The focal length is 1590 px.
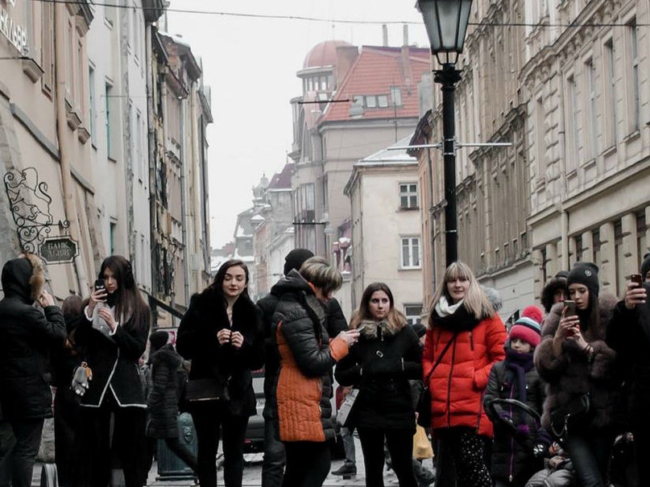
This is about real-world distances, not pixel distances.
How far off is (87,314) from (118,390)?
1.93ft

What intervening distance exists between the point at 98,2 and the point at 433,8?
1046 inches

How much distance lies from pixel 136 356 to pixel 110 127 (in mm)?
30203

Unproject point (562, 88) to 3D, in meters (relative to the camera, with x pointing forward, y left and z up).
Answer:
(37.15, -5.45, 3.57)

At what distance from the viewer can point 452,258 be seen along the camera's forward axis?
13610 millimetres

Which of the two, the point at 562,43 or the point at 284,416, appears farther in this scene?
the point at 562,43

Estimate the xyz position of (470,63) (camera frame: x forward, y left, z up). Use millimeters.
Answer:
(55024, -4963, 6170)

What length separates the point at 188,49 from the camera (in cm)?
6571

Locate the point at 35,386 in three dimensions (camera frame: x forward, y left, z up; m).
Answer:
(11.17, 2.06, -1.02)

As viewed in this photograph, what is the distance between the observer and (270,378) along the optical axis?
11166 millimetres

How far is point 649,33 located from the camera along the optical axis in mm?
28789

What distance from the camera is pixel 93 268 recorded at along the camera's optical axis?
31.5 metres

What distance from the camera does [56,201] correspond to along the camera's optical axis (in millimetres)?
30131

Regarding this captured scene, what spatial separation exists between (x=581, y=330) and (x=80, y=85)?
26683 mm

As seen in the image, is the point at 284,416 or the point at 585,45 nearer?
the point at 284,416

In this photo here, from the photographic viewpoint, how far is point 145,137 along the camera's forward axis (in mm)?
47936

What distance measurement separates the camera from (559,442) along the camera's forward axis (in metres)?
10.3

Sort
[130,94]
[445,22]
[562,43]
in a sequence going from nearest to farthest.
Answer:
[445,22], [562,43], [130,94]

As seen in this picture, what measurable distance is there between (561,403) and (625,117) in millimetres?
21668

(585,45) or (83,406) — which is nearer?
(83,406)

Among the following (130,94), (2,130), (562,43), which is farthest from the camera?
(130,94)

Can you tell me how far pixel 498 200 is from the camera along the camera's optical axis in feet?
162

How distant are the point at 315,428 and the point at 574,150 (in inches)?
1069
